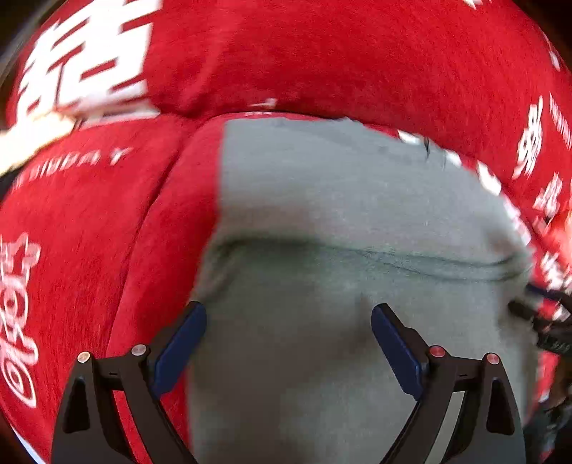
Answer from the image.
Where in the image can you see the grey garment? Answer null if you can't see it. column 340, row 200
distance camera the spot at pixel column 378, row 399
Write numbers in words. eleven centimetres
